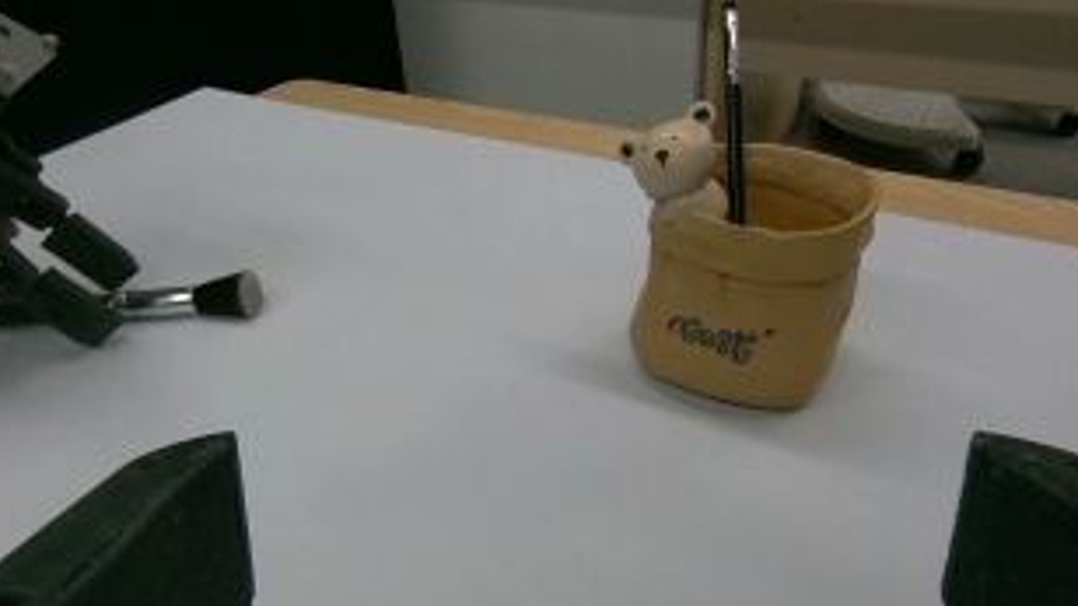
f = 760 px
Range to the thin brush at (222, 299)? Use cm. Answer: 36.6
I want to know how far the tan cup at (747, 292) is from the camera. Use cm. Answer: 25.7
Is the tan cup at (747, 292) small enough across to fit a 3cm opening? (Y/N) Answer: N
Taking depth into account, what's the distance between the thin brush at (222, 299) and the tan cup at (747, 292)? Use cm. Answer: 24.7
